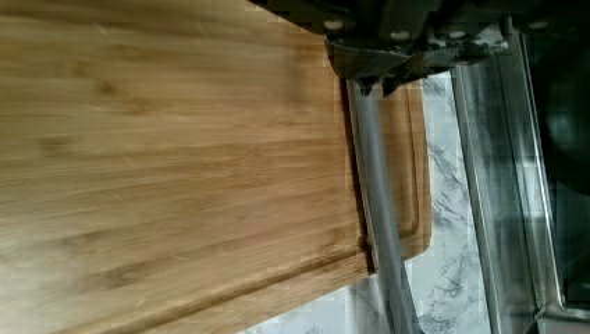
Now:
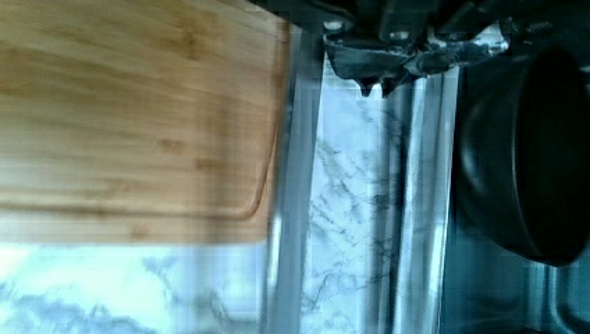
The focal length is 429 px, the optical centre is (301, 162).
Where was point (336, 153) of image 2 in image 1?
[442, 152]
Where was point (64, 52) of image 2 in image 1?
[281, 137]
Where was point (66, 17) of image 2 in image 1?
[275, 108]
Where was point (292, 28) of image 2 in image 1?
hidden
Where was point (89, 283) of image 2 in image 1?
[321, 319]
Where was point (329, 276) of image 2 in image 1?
[462, 259]
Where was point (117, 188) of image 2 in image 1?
[335, 237]
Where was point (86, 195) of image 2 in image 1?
[320, 249]
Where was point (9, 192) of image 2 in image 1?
[276, 265]
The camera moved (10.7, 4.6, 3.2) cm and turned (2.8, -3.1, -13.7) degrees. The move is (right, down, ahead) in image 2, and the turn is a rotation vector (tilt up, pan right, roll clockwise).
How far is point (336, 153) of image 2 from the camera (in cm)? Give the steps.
In image 1: (442, 152)
Lens distortion: small
Without the rotation = (442, 152) rotated by (-2.8, 3.1, 13.7) degrees = (464, 210)
Parallax in x = 464 − 336 = 128 px
Pixels from centre = 464 − 301 = 163 px
Depth = (focal length × move right − pixels from centre × move ahead) ÷ parallax = (429 × 10.7 − 163 × 3.2) ÷ 128 = (4590.3 − 521.6) ÷ 128 = 4068.7 ÷ 128 = 31.8 cm
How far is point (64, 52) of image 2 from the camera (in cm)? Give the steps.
In image 1: (281, 137)
Lens distortion: small
Without the rotation = (281, 137) rotated by (-2.8, 3.1, 13.7) degrees = (308, 157)
Parallax in x = 308 − 64 = 244 px
Pixels from centre = 308 − 301 = 7 px
Depth = (focal length × move right − pixels from centre × move ahead) ÷ parallax = (429 × 10.7 − 7 × 3.2) ÷ 244 = (4590.3 − 22.4) ÷ 244 = 4567.9 ÷ 244 = 18.7 cm
